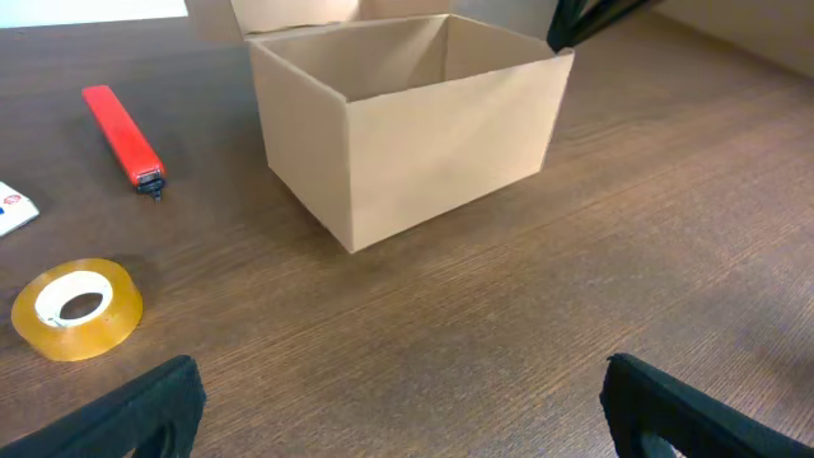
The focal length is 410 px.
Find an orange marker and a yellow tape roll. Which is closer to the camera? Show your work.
Orange marker: at (122, 136), depth ≈ 29.2 cm
Yellow tape roll: at (76, 309), depth ≈ 23.5 cm
Compare the depths: 23.5 < 29.2
Closer to the camera: yellow tape roll
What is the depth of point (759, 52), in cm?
74.7
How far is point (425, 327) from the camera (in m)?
0.260
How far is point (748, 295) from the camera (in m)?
0.320
